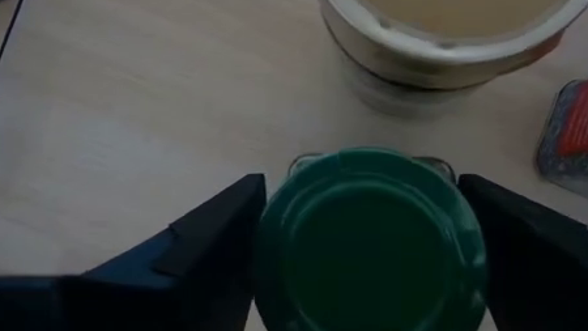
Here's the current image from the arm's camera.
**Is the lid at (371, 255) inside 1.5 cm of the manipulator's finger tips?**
no

